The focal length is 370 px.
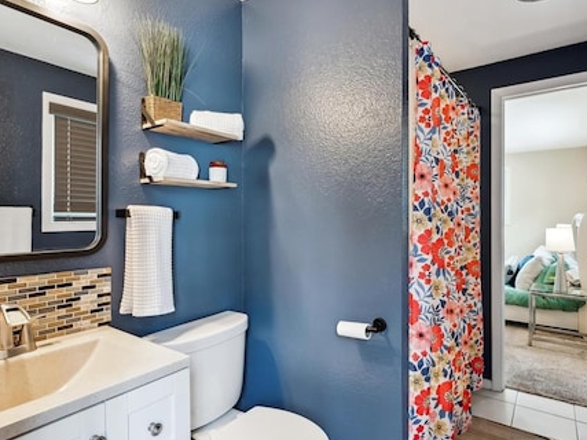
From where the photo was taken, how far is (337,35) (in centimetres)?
155

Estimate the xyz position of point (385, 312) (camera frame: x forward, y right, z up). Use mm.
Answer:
(1444, 355, -357)

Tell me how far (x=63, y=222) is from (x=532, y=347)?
4.09m

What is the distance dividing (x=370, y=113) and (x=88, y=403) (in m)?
1.31

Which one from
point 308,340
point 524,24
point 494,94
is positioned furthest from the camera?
point 494,94

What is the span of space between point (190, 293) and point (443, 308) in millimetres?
1206

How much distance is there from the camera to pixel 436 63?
1.76 metres

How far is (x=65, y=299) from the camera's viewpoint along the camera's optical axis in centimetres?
124

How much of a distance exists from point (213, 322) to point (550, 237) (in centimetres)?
392

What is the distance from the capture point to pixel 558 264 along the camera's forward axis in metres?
3.77

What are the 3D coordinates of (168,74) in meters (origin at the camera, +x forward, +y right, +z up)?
(1.48, -0.51, 0.59)

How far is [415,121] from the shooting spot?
1639mm

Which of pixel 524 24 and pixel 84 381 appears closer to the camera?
pixel 84 381

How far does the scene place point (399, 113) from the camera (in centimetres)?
140

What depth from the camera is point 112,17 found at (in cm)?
136

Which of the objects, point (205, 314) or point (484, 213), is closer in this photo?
point (205, 314)

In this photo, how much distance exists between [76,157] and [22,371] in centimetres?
69

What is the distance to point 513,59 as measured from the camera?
2.63 metres

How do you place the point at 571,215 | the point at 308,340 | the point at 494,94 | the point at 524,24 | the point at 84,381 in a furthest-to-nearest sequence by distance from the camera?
the point at 571,215 → the point at 494,94 → the point at 524,24 → the point at 308,340 → the point at 84,381

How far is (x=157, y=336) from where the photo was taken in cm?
144

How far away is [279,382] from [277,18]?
172 cm

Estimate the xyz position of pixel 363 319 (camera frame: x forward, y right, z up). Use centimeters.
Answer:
(149, 28, -40)

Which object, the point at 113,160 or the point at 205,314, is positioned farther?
the point at 205,314
